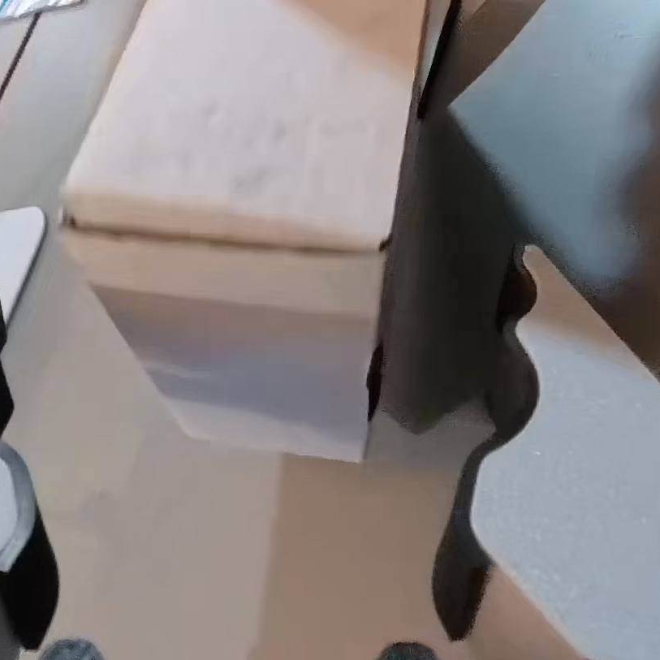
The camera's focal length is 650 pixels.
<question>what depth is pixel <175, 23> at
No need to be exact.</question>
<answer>11cm or so.</answer>
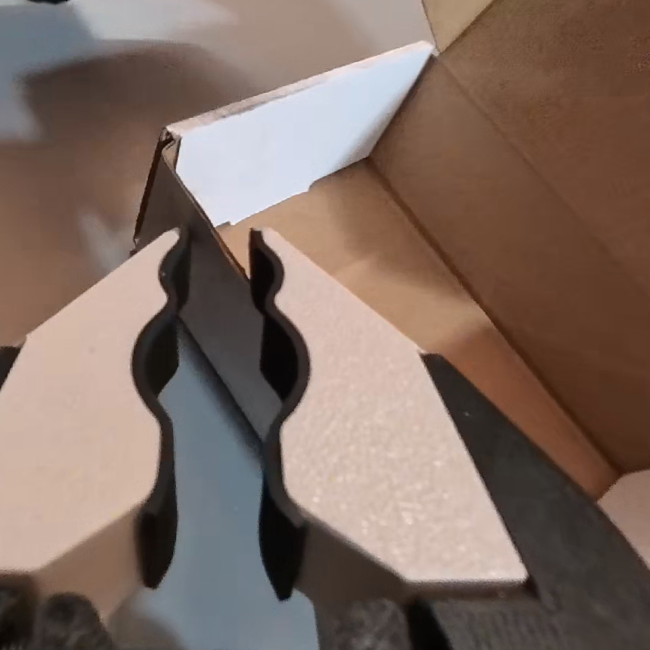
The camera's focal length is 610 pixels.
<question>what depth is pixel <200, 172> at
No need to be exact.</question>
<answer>16cm or so.</answer>
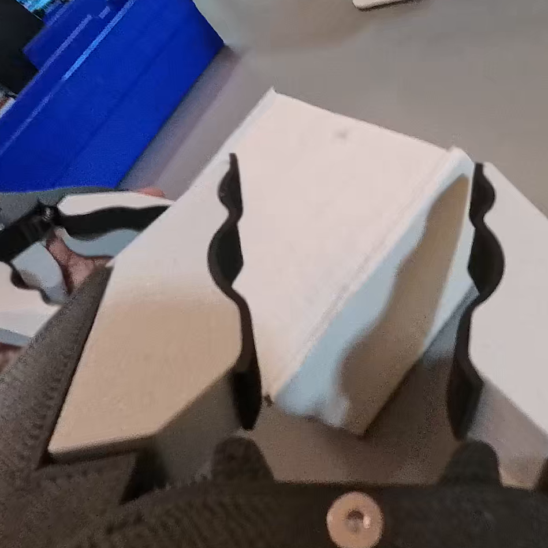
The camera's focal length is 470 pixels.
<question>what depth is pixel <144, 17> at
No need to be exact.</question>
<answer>48cm or so.</answer>
